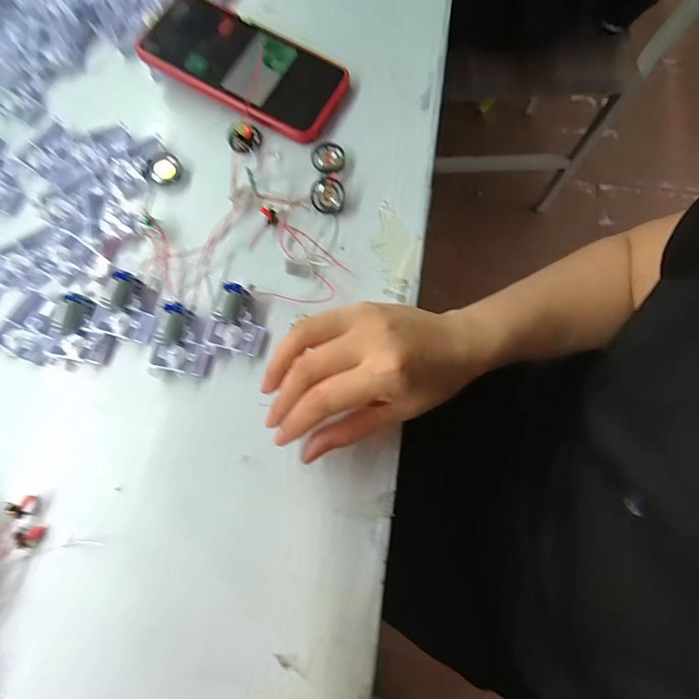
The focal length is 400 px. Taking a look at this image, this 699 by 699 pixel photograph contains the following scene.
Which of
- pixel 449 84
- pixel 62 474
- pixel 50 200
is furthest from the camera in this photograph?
pixel 449 84

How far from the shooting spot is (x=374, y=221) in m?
0.306

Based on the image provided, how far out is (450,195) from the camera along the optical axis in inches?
42.48

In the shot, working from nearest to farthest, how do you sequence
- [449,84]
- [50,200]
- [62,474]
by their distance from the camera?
1. [62,474]
2. [50,200]
3. [449,84]

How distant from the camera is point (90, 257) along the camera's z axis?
0.297 m

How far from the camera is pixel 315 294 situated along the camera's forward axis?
293 millimetres

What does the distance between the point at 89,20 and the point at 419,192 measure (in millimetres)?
336

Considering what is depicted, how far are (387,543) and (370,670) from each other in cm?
6.9

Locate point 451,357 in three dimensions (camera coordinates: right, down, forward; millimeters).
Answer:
(63, 5, 242)

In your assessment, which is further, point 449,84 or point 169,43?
point 449,84

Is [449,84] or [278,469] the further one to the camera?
[449,84]

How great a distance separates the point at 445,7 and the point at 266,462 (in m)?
0.417

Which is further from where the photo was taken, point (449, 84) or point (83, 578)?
point (449, 84)

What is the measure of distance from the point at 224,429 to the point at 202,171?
0.211m

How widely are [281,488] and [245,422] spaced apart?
5.1 centimetres

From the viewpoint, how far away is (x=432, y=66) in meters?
0.341

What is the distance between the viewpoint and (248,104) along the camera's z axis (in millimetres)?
315

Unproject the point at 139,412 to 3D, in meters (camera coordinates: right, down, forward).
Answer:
(-0.146, 0.044, 0.275)

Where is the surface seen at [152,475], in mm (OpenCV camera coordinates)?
(-132, 85, 264)

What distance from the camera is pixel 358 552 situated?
0.248 m

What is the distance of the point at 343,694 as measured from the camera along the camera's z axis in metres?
0.230

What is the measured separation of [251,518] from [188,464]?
0.056 metres

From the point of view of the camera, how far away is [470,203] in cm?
110.4
